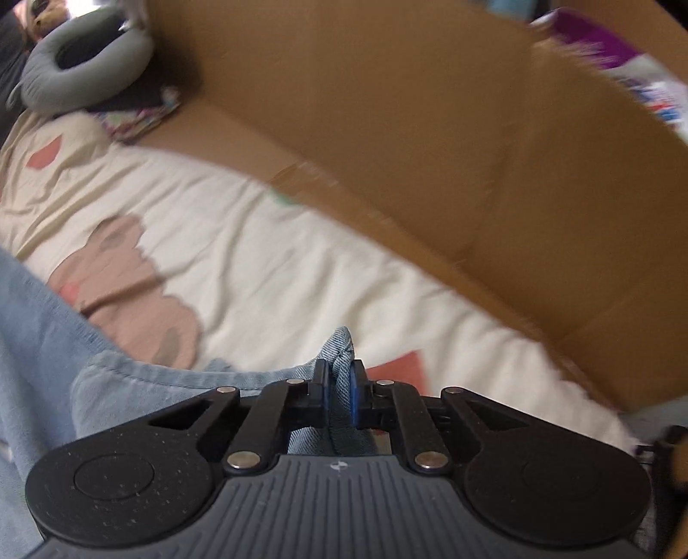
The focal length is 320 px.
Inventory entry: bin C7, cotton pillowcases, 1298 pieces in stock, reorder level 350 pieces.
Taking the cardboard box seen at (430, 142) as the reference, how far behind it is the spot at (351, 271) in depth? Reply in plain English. The range offset of the spot at (351, 271) beyond the cardboard box seen at (430, 142) is 1.6 in.
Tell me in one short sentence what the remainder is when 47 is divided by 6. The remainder is 5.
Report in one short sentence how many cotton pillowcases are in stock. There are 1298 pieces in stock.
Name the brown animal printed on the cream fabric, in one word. Bear
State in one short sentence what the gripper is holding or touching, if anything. The gripper is pinching a fold of blue denim-like fabric.
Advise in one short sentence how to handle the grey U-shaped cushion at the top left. Grasp it gently around one of its padded arms, since it is soft and will squash.
